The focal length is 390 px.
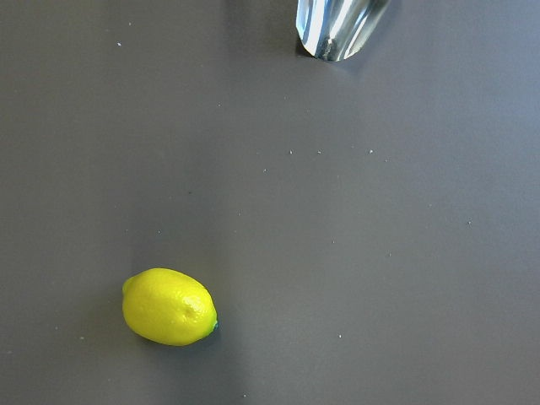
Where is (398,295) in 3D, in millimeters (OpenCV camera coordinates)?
(129, 95, 393)

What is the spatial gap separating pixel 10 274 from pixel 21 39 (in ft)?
0.791

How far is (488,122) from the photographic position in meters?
0.393

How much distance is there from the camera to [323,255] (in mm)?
394

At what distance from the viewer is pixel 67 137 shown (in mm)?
397

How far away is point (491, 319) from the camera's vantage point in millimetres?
392

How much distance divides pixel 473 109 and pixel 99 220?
395 mm

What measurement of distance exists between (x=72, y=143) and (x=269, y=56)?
8.60 inches

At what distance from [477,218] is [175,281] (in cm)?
30.3

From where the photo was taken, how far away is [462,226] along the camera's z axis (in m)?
0.393

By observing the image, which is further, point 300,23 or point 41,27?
point 41,27

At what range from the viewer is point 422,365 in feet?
1.289

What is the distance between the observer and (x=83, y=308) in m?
0.396

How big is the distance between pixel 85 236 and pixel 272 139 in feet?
0.700

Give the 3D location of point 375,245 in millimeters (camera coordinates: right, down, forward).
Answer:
(106, 44, 394)

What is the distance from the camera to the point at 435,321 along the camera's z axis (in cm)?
39.3

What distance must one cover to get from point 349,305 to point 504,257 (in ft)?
0.536

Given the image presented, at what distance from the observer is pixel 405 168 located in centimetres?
39.4

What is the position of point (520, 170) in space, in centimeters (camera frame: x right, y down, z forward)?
(25.1, -3.1, 39.3)
